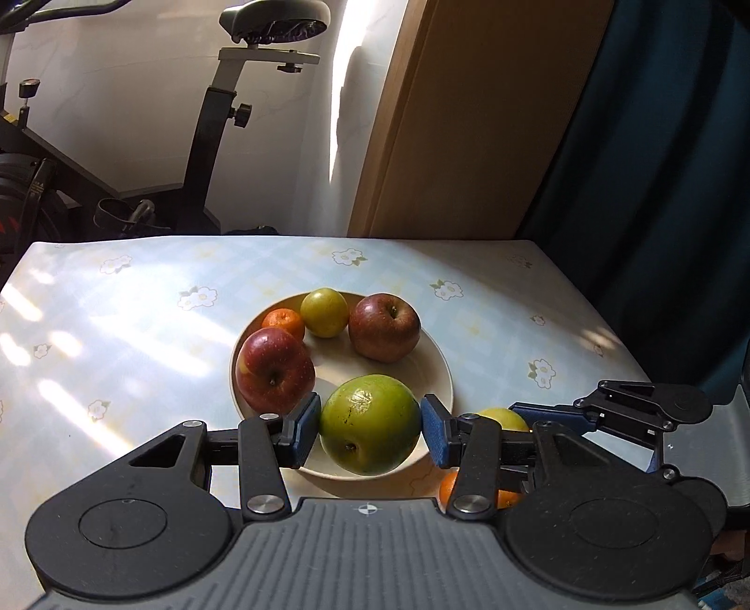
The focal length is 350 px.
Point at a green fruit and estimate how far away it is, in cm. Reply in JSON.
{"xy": [371, 425], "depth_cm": 12.4}
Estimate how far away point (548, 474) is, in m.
0.063
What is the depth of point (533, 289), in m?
0.501
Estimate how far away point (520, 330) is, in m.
0.423
